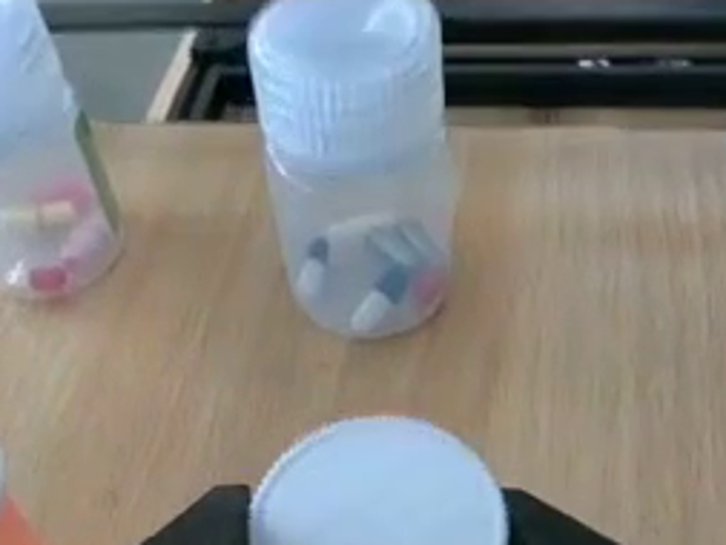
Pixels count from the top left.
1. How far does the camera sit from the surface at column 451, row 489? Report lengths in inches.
The depth is 3.8 inches.
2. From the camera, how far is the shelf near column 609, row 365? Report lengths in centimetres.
That's 17.6 centimetres.
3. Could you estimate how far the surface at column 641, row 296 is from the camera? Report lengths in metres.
About 0.187 metres.
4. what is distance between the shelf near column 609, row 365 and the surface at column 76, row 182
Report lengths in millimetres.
My estimate is 110 millimetres.
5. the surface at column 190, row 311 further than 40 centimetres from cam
no
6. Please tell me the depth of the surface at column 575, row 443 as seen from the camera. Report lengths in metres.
0.164 metres or so.
